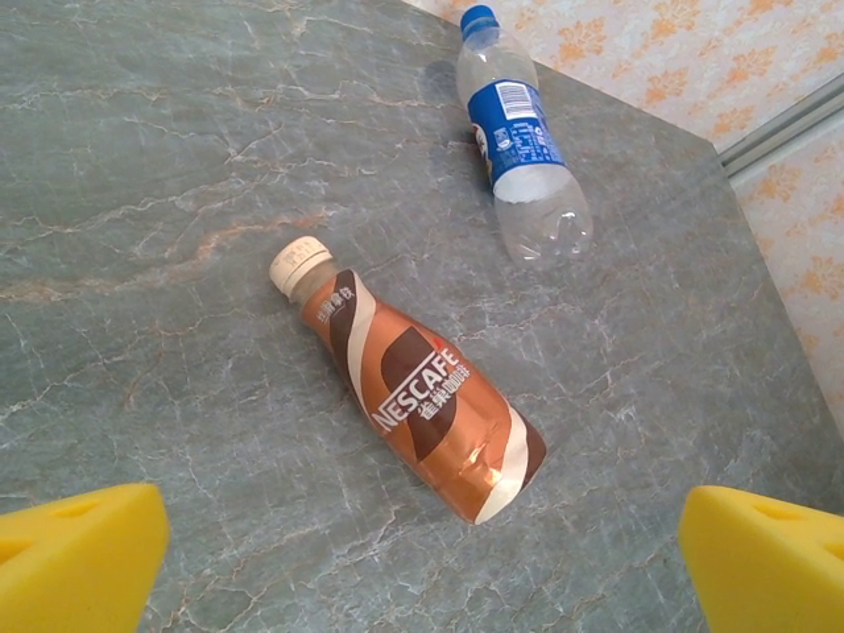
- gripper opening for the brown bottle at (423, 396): 2 inches.
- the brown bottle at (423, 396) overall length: 6 inches.
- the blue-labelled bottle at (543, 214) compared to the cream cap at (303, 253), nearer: The cream cap.
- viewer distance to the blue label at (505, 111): 15 inches.
